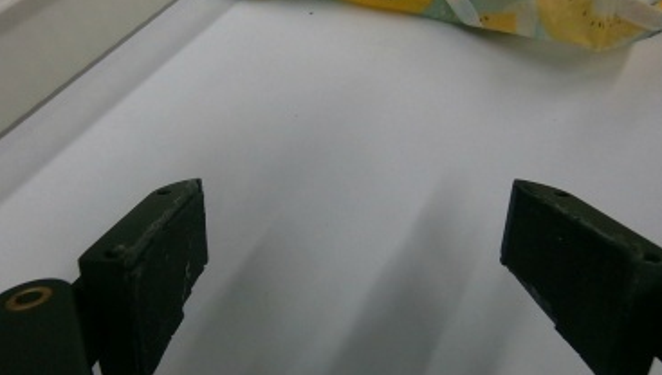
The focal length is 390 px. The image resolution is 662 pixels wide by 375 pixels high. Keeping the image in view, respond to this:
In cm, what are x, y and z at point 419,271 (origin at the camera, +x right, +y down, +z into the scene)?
(2.8, 2.7, 12.8)

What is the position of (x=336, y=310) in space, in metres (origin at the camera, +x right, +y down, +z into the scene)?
(0.002, 0.038, 0.121)

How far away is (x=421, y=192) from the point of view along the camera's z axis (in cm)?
13.9

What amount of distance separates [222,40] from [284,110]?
0.04m

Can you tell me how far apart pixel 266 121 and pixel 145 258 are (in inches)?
3.45

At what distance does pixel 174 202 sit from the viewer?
3.13 inches

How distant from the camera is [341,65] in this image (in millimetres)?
158

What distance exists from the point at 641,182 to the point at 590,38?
57 millimetres

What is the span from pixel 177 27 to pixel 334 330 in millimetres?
133

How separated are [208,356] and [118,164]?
0.232 feet

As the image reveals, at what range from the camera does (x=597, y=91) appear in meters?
0.17

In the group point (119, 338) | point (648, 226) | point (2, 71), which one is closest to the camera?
point (119, 338)

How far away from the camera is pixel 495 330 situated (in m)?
0.12

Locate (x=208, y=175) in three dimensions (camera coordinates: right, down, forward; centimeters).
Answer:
(-4.2, -0.4, 13.4)

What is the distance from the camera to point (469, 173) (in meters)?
0.14

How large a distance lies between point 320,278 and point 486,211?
6.3 cm

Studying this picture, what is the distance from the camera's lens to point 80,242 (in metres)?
0.12

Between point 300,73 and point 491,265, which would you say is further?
point 300,73

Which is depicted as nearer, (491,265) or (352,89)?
(491,265)

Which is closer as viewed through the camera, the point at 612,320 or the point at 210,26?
the point at 612,320

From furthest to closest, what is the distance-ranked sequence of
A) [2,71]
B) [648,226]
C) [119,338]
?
[648,226]
[2,71]
[119,338]

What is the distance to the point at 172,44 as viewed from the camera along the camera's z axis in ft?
0.51

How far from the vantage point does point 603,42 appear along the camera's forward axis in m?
0.14
